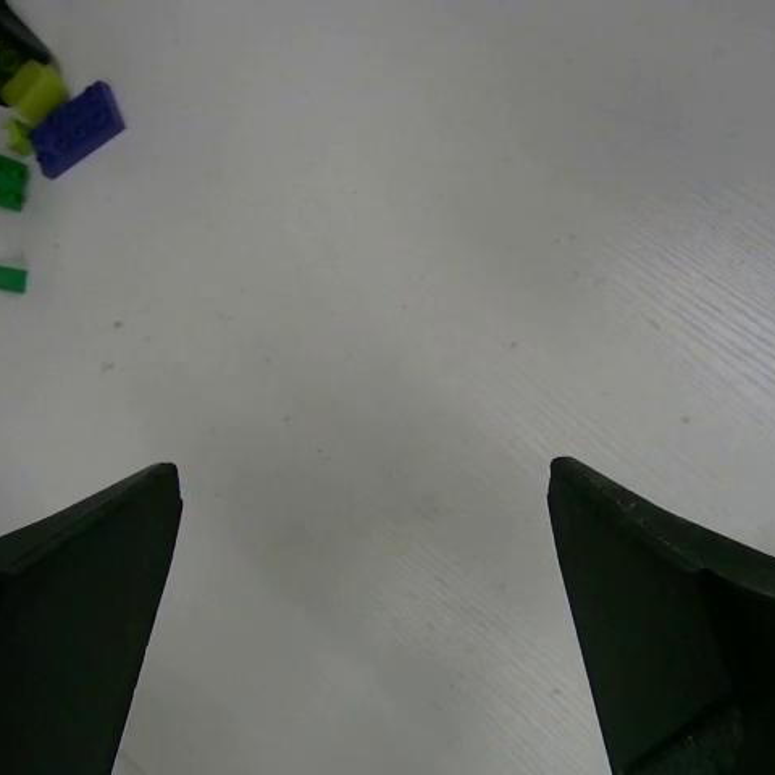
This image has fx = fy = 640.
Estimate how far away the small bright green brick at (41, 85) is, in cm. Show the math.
Actual size ≈ 3.3 cm
Edges: (18, 109), (56, 71)
Size in pixels = √((56 − 18)² + (109 − 71)²) = 54 px
Depth = focal length × actual size ÷ size in pixels = 640 × 3.3 ÷ 54 = 39.1 cm
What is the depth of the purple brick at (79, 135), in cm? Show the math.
Actual size ≈ 3.5 cm
Edges: (60, 106), (91, 152)
Size in pixels = √((91 − 60)² + (152 − 106)²) = 55 px
Depth = focal length × actual size ÷ size in pixels = 640 × 3.5 ÷ 55 = 40.7 cm
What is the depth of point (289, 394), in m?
0.36
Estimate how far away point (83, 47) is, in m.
0.40
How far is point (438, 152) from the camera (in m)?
0.33
